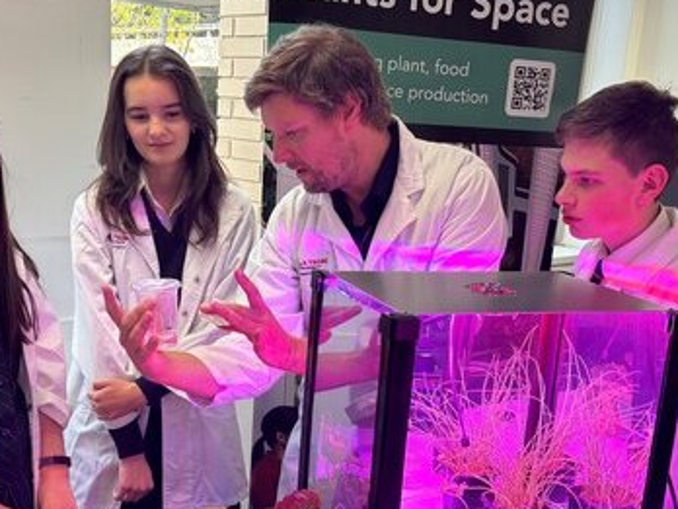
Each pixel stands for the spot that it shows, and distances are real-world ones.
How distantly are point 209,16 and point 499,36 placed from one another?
1042 millimetres

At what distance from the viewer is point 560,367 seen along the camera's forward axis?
111 centimetres

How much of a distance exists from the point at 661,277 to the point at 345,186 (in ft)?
2.29

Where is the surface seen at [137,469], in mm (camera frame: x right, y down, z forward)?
(-505, 536, 1944)

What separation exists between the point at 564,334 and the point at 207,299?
3.74 ft

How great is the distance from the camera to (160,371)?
5.14 ft

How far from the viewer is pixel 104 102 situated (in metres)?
2.43

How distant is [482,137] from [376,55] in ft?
1.82

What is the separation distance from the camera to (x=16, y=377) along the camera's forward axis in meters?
1.64

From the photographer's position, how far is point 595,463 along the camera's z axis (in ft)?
3.69

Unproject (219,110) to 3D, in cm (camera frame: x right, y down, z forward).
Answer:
(-44, -52, 290)

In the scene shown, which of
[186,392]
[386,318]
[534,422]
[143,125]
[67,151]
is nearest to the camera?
[386,318]

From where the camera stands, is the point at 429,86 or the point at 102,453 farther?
the point at 429,86

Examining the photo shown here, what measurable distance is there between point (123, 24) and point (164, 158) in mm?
929

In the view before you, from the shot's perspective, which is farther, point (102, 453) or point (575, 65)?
point (575, 65)

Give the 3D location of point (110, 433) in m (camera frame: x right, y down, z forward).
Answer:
(-0.58, 0.45, 1.97)

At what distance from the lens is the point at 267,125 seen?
1.73m

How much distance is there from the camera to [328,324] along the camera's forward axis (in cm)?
122

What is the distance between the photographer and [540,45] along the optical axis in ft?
9.80

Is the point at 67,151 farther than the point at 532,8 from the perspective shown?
No

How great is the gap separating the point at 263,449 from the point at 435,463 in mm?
1500

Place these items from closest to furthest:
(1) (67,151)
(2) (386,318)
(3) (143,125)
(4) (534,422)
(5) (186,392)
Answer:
1. (2) (386,318)
2. (4) (534,422)
3. (5) (186,392)
4. (3) (143,125)
5. (1) (67,151)

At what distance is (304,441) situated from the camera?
1.29m
